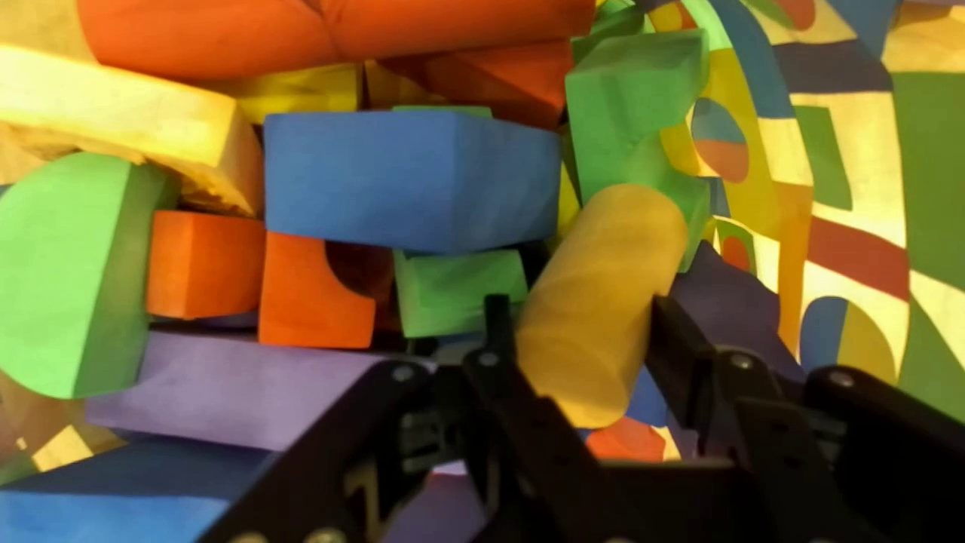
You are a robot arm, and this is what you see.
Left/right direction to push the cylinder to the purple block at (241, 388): left.
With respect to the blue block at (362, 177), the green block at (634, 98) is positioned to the right in the frame.
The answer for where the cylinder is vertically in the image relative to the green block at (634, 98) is down.
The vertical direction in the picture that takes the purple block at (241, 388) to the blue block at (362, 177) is up.
